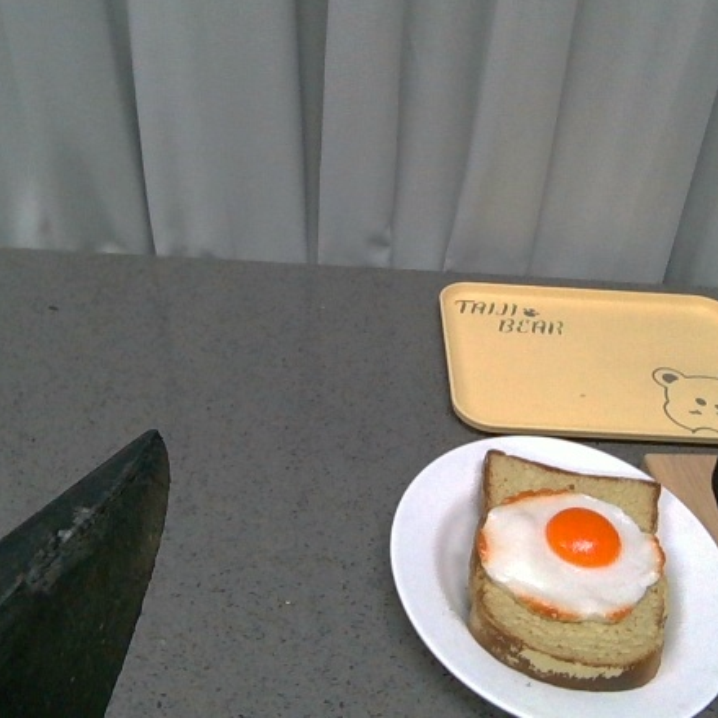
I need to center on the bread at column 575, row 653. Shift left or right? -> right
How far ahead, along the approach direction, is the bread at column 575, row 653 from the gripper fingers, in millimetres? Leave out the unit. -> 124
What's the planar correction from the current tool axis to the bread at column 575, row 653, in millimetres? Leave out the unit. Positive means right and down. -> 90, 235
